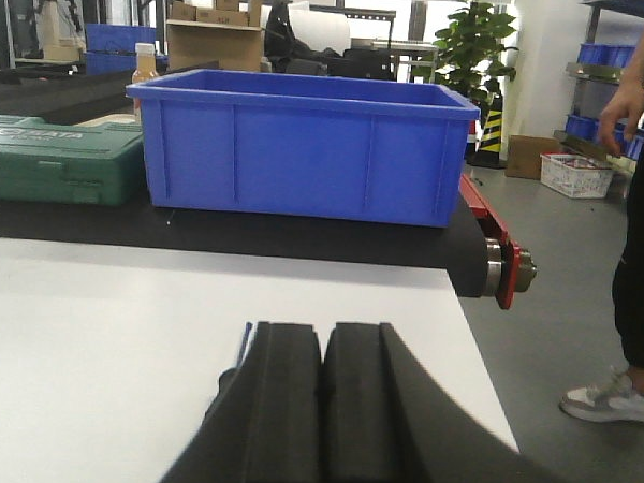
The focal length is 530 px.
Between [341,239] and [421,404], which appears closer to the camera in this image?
[421,404]

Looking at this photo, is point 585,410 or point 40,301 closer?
point 40,301

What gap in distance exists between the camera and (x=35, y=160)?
0.751 meters

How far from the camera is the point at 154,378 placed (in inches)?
18.89

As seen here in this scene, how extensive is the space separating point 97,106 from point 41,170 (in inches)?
28.80

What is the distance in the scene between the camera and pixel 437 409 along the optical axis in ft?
0.288

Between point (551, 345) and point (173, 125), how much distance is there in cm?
160.1

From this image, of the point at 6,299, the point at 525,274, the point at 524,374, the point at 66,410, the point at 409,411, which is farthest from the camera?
the point at 524,374

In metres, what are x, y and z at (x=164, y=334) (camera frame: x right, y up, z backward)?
(-0.159, -0.094, -0.546)

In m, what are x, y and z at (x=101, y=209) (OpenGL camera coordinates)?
(-0.316, 0.046, -0.771)

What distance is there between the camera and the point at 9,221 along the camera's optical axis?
757mm

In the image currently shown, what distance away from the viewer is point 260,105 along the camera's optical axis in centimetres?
70.1

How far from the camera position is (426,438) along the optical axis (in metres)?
0.079

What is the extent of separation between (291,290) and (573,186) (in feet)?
11.184

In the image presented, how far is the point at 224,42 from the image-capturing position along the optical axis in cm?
251.3

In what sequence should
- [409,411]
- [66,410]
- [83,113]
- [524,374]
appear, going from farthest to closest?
[524,374] → [83,113] → [66,410] → [409,411]

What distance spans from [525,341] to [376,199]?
4.462ft

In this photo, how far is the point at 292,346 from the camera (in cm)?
10.7

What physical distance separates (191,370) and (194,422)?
0.068m

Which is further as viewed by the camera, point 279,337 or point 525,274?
point 525,274

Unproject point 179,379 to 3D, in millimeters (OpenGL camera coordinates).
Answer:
(-126, -122, -480)

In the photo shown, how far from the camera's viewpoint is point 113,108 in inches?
58.90

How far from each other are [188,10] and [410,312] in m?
2.362
